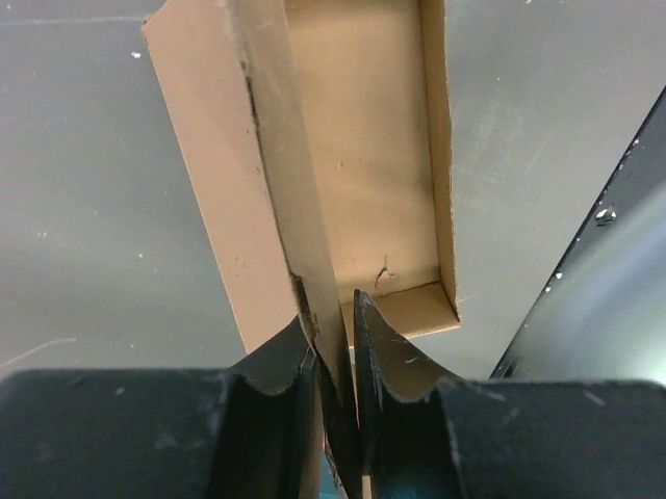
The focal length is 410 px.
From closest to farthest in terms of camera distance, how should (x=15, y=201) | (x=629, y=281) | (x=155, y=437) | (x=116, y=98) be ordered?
(x=155, y=437) → (x=116, y=98) → (x=15, y=201) → (x=629, y=281)

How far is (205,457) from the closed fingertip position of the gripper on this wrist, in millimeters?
118

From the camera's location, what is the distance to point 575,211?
366 mm

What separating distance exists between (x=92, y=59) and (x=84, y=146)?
6.8cm

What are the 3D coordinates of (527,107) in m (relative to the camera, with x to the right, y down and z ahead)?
(0.154, -0.116, 0.328)

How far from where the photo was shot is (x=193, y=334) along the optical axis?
0.41m

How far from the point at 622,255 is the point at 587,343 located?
102 mm

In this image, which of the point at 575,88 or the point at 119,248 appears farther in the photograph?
the point at 119,248

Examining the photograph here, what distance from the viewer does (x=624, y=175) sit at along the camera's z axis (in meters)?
0.35

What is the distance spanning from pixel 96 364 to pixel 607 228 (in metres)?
0.53

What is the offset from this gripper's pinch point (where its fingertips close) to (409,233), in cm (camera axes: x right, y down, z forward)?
(6.5, -3.5, 22.7)

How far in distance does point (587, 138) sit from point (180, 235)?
0.36 meters

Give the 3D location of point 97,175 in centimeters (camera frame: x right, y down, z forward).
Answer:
(-20.6, -6.4, 34.4)

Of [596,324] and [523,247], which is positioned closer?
[523,247]

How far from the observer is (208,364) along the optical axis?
0.43m

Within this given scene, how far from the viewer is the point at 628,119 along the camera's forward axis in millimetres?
333

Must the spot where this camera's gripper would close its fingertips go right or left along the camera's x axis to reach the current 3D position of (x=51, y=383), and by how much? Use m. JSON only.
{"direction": "left", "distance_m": 0.025}

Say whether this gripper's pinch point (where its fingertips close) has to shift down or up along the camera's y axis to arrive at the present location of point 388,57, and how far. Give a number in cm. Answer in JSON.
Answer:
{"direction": "up", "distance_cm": 16.9}

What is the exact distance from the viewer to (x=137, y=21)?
297 millimetres

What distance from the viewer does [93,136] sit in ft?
1.08

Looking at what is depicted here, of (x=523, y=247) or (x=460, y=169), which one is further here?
(x=523, y=247)

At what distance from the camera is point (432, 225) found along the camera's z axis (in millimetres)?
376

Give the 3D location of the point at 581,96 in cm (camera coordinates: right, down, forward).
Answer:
(19.6, -12.5, 32.5)

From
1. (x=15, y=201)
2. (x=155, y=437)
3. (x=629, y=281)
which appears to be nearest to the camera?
(x=155, y=437)

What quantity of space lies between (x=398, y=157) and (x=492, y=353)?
0.23m

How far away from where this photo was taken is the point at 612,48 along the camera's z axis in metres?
0.31

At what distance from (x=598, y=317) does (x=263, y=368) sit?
1.422 ft
